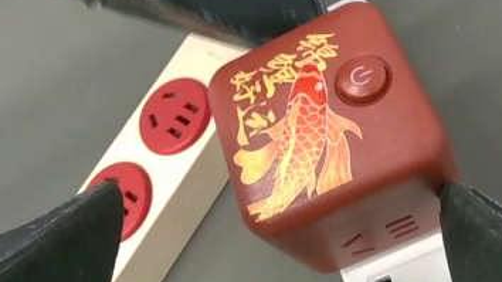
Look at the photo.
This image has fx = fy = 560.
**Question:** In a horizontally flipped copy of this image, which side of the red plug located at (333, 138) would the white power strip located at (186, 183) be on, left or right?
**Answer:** Right

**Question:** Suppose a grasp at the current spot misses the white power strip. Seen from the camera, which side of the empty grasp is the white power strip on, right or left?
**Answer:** Left

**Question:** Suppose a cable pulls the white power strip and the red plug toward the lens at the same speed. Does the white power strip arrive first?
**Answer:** No

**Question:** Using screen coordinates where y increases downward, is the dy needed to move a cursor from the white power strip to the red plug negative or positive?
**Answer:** Negative

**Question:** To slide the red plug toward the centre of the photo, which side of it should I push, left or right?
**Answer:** Right

